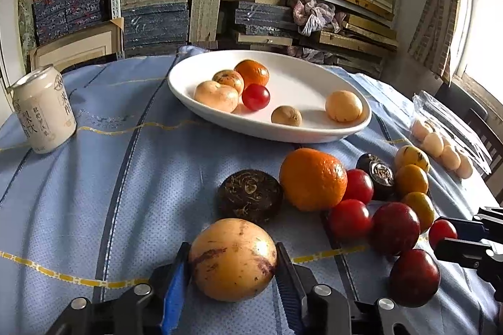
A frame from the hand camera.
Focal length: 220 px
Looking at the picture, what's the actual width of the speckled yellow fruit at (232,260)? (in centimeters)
4.2 cm wide.

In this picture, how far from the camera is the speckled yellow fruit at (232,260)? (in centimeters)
Somewhere near 9.5 cm.

